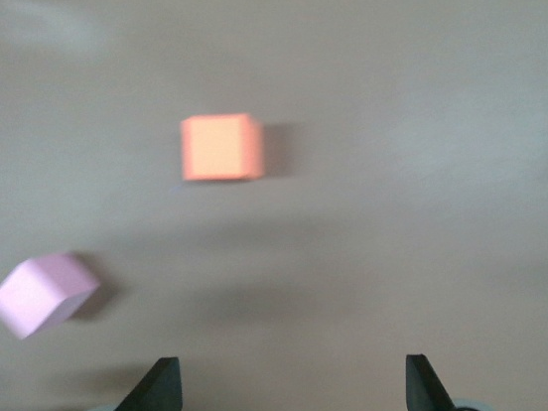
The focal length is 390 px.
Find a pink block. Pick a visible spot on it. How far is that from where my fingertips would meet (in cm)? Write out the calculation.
Where the fingertips would meet: pixel (294, 359), depth ≈ 16.4 cm
Pink block: pixel (44, 293), depth ≈ 40.7 cm
Forward = object depth - fingertip depth = 40.7 - 16.4 = 24.3 cm
Right of the fingertips ≈ -28.4 cm
Down from the fingertips ≈ 1.9 cm
Straight-line distance = sqrt(forward^2 + right^2 + down^2) = sqrt(24.3^2 + (-28.4)^2 + 1.9^2) = 37.4 cm
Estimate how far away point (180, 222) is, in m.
0.453
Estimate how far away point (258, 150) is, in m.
0.433
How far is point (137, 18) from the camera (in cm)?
43.7
